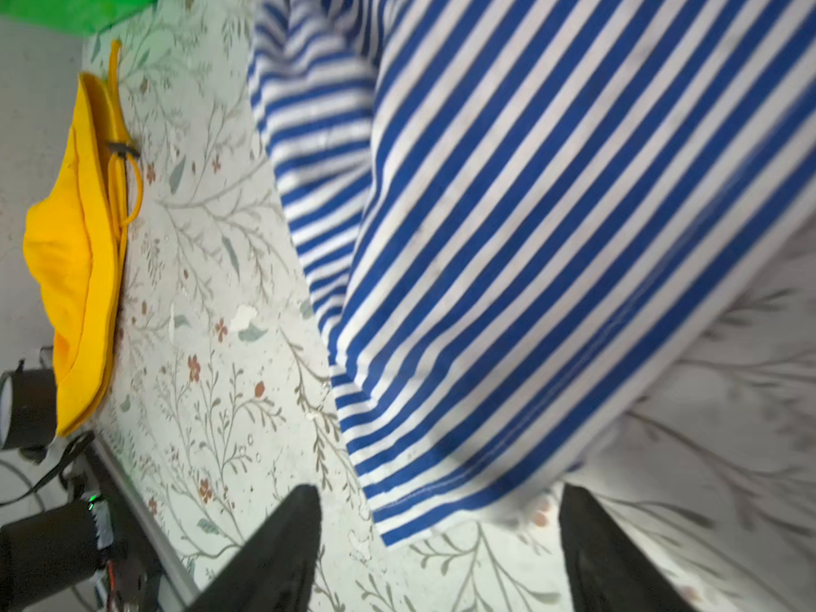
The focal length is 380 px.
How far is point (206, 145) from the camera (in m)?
0.262
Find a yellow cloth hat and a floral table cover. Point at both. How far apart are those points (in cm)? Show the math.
Yellow cloth hat: at (77, 226), depth: about 36.3 cm
Floral table cover: at (789, 474), depth: about 9.4 cm
Gap in the image plane: about 44.8 cm
Depth gap = 36.3 - 9.4 = 26.9 cm
Straight-line distance = sqrt(gap in the image plane^2 + depth gap^2) = sqrt(44.8^2 + 26.9^2) = 52.3 cm
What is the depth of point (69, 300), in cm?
36.6
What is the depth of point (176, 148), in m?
0.289
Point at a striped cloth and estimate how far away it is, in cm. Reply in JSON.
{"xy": [555, 143], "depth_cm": 11.4}
